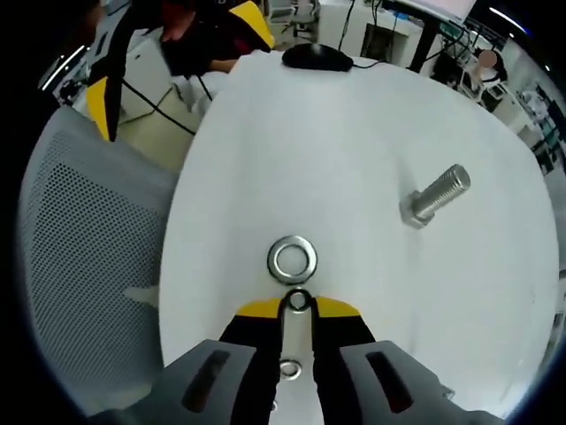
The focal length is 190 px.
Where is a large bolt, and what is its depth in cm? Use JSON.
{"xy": [417, 207], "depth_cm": 12.4}
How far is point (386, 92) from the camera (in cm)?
20.1
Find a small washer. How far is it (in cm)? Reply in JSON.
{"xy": [289, 241], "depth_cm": 13.8}
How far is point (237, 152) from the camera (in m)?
0.170
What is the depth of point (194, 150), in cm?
17.6
